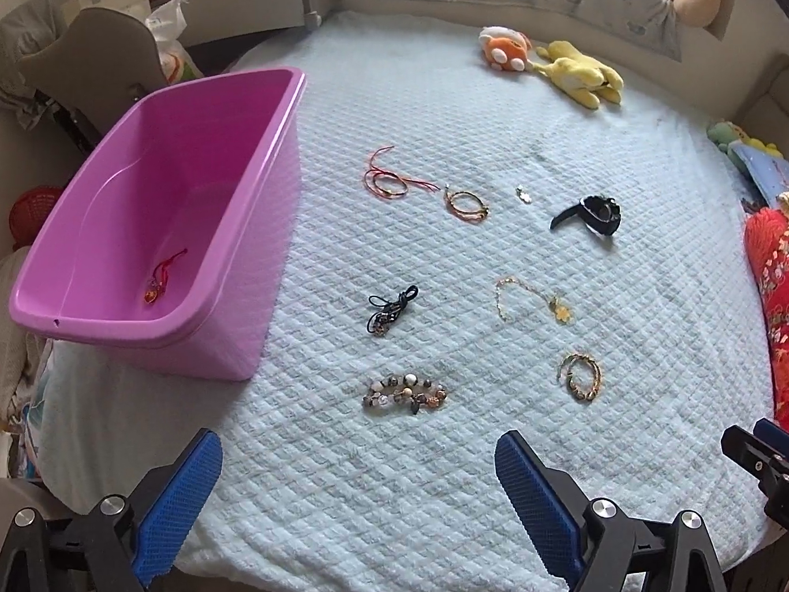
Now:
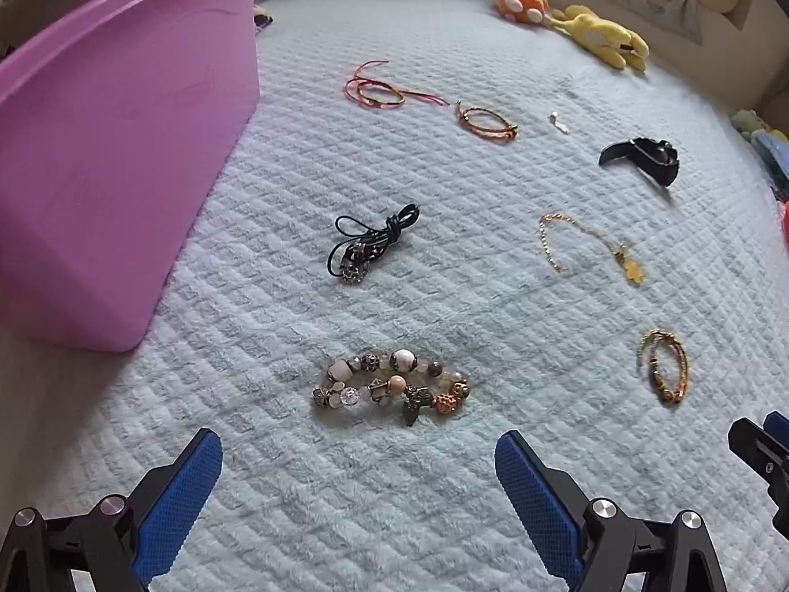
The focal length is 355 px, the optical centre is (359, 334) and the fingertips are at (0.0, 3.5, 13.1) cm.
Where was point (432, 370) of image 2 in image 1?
[426, 384]
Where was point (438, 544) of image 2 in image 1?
[431, 477]
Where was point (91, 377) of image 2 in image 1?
[215, 396]
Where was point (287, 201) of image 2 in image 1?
[336, 281]
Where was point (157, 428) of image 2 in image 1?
[274, 424]
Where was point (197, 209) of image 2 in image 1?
[277, 286]
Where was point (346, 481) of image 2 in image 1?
[382, 444]
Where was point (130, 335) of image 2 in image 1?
[249, 370]
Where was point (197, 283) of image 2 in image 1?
[287, 337]
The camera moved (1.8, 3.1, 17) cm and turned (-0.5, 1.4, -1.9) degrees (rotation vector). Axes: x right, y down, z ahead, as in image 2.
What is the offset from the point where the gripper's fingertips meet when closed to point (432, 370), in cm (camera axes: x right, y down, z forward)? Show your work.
Match in image 1: (426, 384)
Lens distortion: small
Without the rotation = (426, 384) rotated by (0.5, -1.4, 1.9) degrees = (415, 383)
Shift in x = 415 - 432 = -17 px
Pixels from centre = 415 - 359 = 56 px
Depth = (focal length · move right - pixels from centre · move ahead) / shift = (355 · 1.8 - 56 · 17) / (-17) = (639 - 952) / (-17) = -313 / (-17) = 18.4 cm
Right of the camera = (x - centre x) · depth / focal length = (432 - 359) · 18.4 / 355 = 3.8 cm
Down from the camera = (y - centre y) · depth / focal length = (370 - 334) · 18.4 / 355 = 1.9 cm
From the fingertips = (right, down, depth) - fingertips = (3.8, 1.9, 18.4) - (0.0, 3.5, 13.1) = (3.8, -1.6, 5.3) cm
Is that point where the fingertips would close? no
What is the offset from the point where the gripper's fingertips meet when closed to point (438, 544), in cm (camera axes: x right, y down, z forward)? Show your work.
Match in image 1: (431, 477)
Lens distortion: too large to triangulate
Estimated depth ≈ 15.7 cm
Right of the camera ≈ 4.1 cm
Down from the camera ≈ 10.8 cm
From the fingertips = (right, down, depth) - fingertips = (4.1, 10.8, 15.7) - (0.0, 3.5, 13.1) = (4.1, 7.3, 2.6) cm
Is that point where the fingertips would close? no
